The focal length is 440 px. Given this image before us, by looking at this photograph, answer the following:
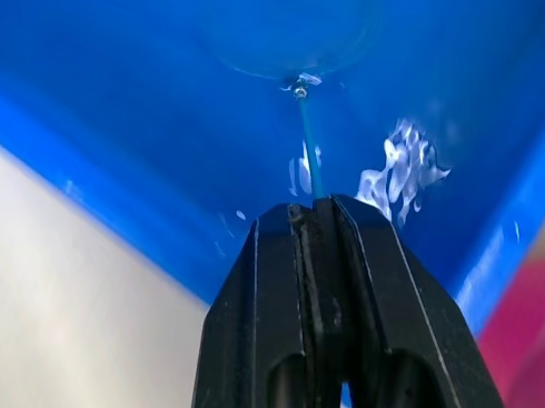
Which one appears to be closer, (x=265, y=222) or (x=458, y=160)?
(x=265, y=222)

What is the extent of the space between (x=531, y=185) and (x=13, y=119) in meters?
0.129

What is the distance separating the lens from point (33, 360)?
181mm

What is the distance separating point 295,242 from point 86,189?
0.216 feet

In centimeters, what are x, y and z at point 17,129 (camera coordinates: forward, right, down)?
(11.3, -6.6, -1.9)

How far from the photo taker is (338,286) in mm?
67

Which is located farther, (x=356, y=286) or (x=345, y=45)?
(x=345, y=45)

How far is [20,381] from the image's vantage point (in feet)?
0.593

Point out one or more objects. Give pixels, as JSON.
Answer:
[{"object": "net", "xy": [288, 29]}]

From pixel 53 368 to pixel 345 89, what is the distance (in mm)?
160

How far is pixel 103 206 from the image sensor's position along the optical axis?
111 mm

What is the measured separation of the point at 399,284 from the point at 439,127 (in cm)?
11.3

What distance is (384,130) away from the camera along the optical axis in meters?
0.160

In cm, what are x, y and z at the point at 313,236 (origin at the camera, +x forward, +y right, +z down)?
(7.6, 0.7, 0.5)

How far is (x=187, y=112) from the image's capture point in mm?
171

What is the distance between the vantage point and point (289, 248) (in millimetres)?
69

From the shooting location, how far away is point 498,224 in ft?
0.317

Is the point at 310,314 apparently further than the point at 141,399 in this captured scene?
No
